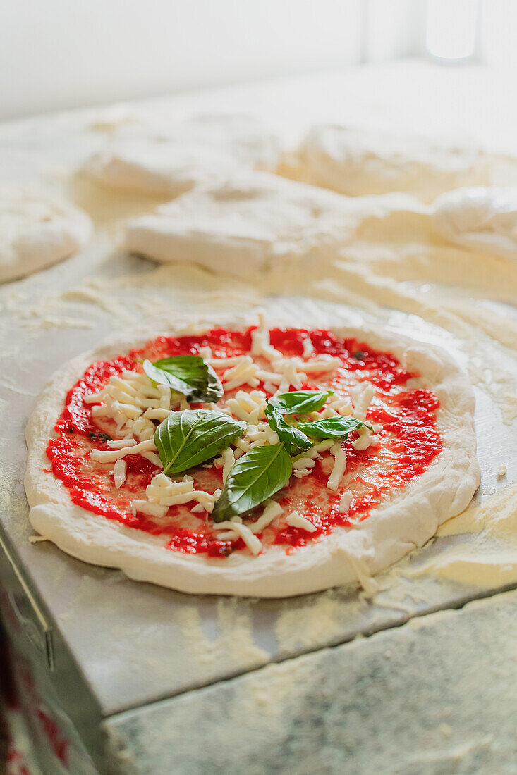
Please estimate the real-world length of the pizza crust @ (270, 566), taking its longest visible dimension. Report lengths in millimetres. Roughly 283 mm at its longest.
What would a ruler say the tomato sauce @ (301, 494) is, lengthwise, in millimetres? Roughly 260 mm.
Report the longest visible dimension of the uncooked pizza @ (252, 457). Report lengths in millimetres. around 296 mm
What's the length of the vector from the pizza crust @ (270, 566) to the blurred dough in background @ (244, 224), in millimetres? My estimate is 470 mm.
From the image, estimate how long the blurred dough in background @ (244, 224) really is. Report lengths in millimetres. Best guess, 238 mm.
Depth estimate for the blurred dough in background @ (244, 224), please. Report lengths in millimetres. Estimated at 1092 mm.
